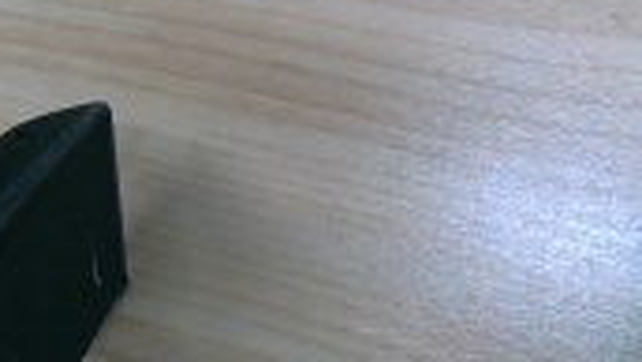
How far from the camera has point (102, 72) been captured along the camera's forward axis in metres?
0.116

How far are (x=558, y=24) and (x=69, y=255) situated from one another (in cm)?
7.7

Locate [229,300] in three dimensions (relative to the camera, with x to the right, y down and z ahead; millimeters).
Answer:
(-11, 14, 103)

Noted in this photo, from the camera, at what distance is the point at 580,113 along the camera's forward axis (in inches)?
4.36

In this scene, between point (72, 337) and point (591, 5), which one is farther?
point (591, 5)

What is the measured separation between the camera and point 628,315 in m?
0.100

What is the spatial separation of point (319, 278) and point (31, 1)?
61mm

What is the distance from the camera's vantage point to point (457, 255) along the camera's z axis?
104mm

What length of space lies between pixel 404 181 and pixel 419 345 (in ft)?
0.070

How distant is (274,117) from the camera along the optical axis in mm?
113

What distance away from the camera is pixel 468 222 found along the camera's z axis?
0.105 meters

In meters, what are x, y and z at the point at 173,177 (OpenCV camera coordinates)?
(-0.019, -0.001, 0.110)

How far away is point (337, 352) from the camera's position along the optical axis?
10.0 centimetres

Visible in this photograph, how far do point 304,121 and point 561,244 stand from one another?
38 mm

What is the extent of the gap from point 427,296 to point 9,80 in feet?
0.216

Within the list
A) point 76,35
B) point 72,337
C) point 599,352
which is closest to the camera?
point 72,337

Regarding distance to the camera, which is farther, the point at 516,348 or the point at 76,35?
the point at 76,35

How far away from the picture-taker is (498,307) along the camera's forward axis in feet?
0.332

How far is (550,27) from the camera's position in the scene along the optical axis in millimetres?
116

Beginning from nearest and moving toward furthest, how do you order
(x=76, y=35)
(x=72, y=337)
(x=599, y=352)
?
(x=72, y=337) < (x=599, y=352) < (x=76, y=35)

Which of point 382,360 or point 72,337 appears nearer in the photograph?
point 72,337

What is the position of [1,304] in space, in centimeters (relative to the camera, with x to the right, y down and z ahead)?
(-2.4, 0.9, 6.5)

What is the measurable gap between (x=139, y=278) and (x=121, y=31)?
0.123ft
